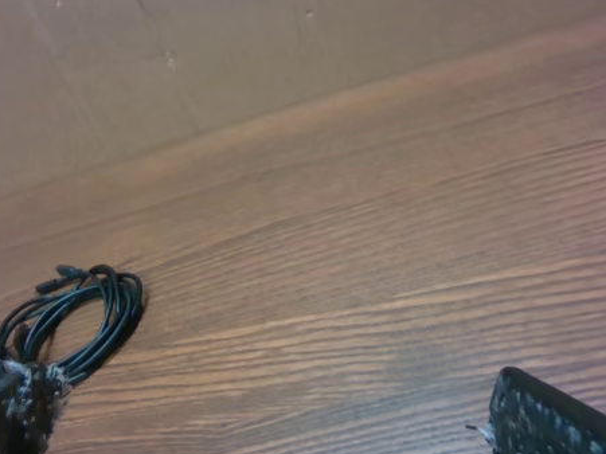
What depth would a depth sensor at the camera report for pixel (16,250)?
[1] 53.2 cm
[2] 27.6 cm

1

How far from pixel (104,147) is pixel (16,250)?
[1] 20.0 cm
[2] 10.4 cm
[3] 38.5 cm
[4] 74.3 cm

1

When you look at this picture and think about how far things are from the camera, which would you say is nearer, pixel (470,233) or pixel (104,147)?
[1] pixel (104,147)
[2] pixel (470,233)

2

Can you measure pixel (204,85) to pixel (18,69)?
[1] 25.5 cm
[2] 14.0 cm
[3] 7.7 cm
[4] 4.2 cm

1

